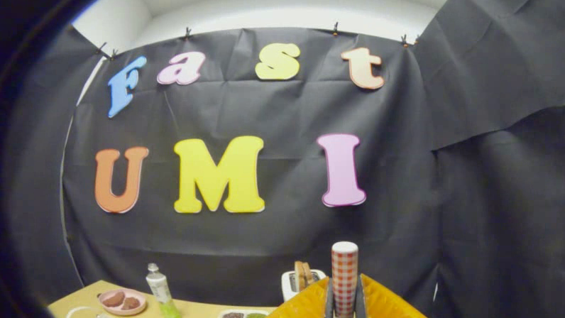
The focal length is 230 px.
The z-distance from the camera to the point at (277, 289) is 0.698 m.
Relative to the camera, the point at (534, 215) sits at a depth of 0.286 m.
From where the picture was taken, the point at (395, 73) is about 0.915 m away.
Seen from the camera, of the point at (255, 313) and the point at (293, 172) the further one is the point at (293, 172).
